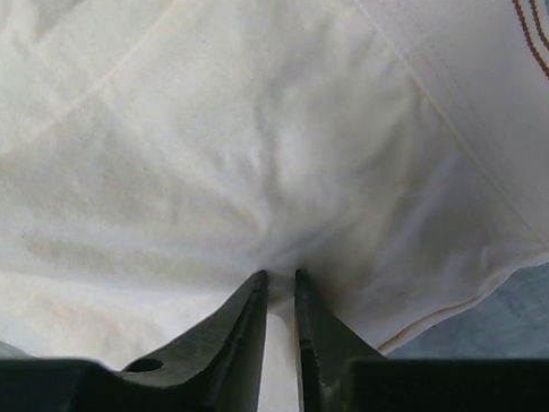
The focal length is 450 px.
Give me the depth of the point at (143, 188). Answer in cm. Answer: 13
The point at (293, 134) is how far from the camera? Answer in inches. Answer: 5
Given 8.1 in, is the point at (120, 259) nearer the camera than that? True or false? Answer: true
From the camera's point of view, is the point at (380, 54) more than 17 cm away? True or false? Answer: false
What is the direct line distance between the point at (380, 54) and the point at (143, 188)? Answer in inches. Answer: 3
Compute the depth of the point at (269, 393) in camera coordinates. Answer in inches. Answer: 7
